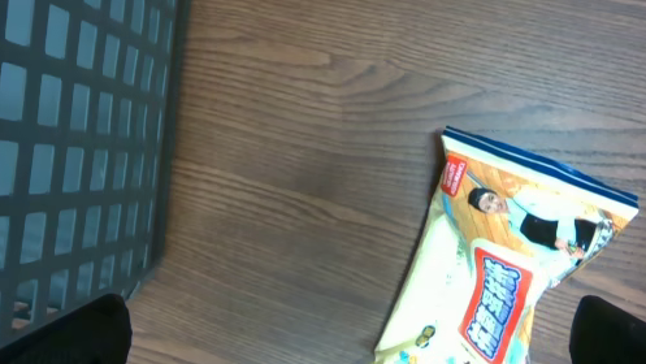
Question: Measure point column 26, row 92 to point column 465, row 65, straight line.
(1) 15.9 cm (2) 29.9 cm
Answer: 2

Question: Which of these two is further from the camera: point column 439, row 199, point column 26, row 92?
(1) point column 439, row 199 (2) point column 26, row 92
Answer: 1

Question: distance camera point column 335, row 310
(1) 36.4 cm (2) 53.4 cm
Answer: 1

Question: What depth does the camera see point column 381, row 315 at?
(1) 23.3 cm (2) 35.6 cm
Answer: 2

Question: Would you say point column 193, row 165 or point column 68, row 152 is farther from the camera?
(1) point column 193, row 165 (2) point column 68, row 152
Answer: 1

Question: Give me the depth of point column 465, row 65.
(1) 17.5 cm (2) 8.9 cm (3) 34.2 cm (4) 4.6 cm
Answer: 3

